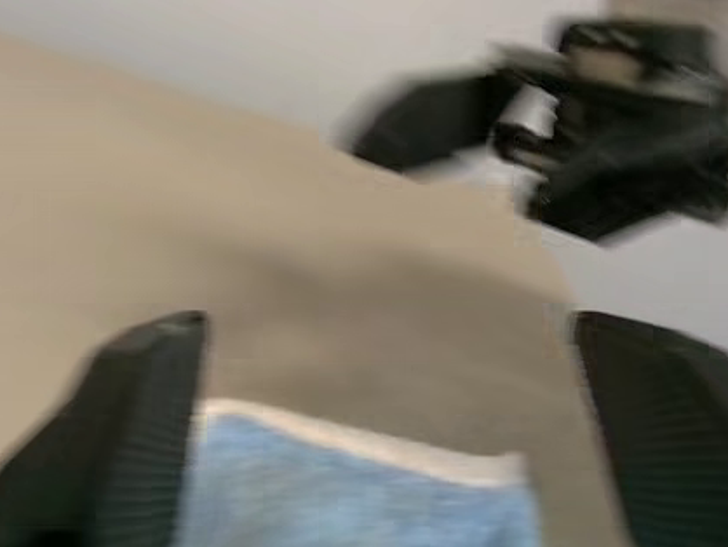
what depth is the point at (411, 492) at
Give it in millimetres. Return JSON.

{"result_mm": 260}

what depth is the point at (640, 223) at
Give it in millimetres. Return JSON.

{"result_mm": 216}

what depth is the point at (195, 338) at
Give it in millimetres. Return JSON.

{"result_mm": 96}

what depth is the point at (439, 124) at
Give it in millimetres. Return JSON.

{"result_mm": 219}

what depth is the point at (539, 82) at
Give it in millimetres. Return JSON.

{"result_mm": 229}

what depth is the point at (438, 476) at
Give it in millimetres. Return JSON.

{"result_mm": 273}

